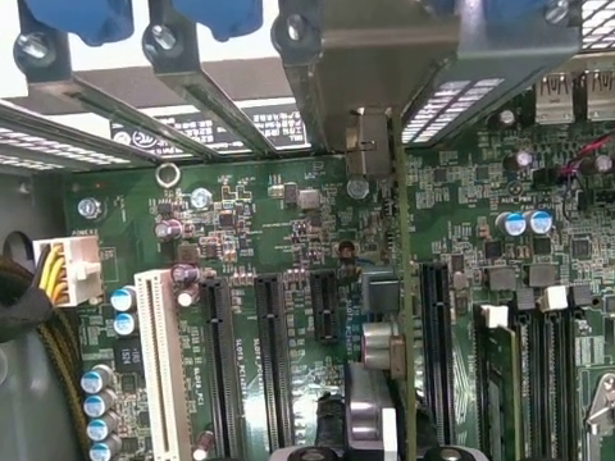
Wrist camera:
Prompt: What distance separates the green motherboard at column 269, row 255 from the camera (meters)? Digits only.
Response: 0.191

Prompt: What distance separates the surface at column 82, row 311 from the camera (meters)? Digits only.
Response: 0.195

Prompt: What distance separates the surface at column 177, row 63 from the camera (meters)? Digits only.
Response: 0.083

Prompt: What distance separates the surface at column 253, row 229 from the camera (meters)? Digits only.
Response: 0.191

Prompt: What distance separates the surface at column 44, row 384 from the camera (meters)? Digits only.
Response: 0.183

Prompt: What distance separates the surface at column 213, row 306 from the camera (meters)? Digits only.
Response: 0.189

